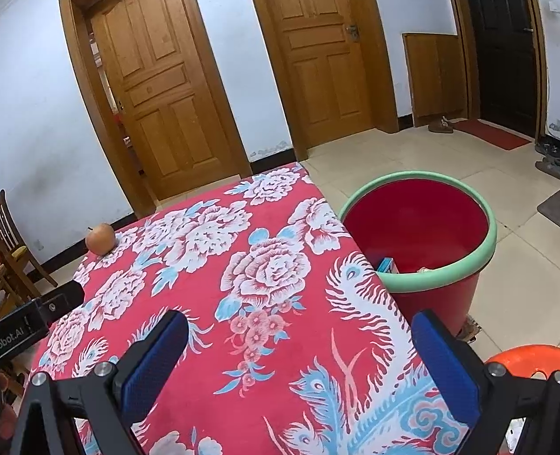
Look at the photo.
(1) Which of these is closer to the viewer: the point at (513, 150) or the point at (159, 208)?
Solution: the point at (513, 150)
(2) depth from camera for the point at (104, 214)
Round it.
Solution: about 1.9 m
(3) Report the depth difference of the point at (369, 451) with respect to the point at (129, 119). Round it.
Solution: about -1.7 m
